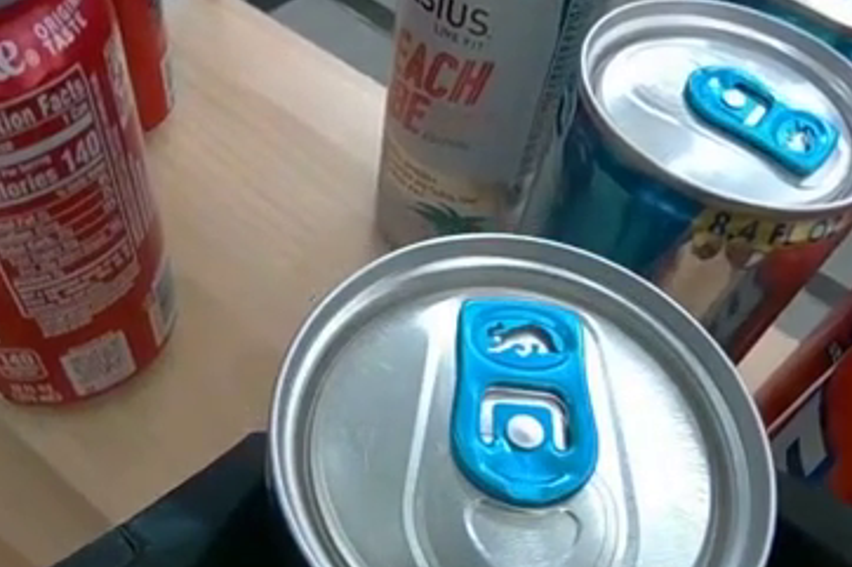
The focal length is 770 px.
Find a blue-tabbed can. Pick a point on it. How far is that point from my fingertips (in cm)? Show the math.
Where the fingertips would meet: at (495, 471), depth ≈ 10.9 cm
Blue-tabbed can: at (516, 478), depth ≈ 7.3 cm
Ahead = object depth - fingertip depth = 7.3 - 10.9 = -3.6 cm
Right of the fingertips ≈ -0.1 cm
Down from the fingertips ≈ -0.5 cm
Distance = √(ahead² + right² + down²) = √((-3.6)² + (-0.1)² + (-0.5)²) = 3.6 cm
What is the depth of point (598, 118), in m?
0.114
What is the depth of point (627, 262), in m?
0.122
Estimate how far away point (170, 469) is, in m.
0.214
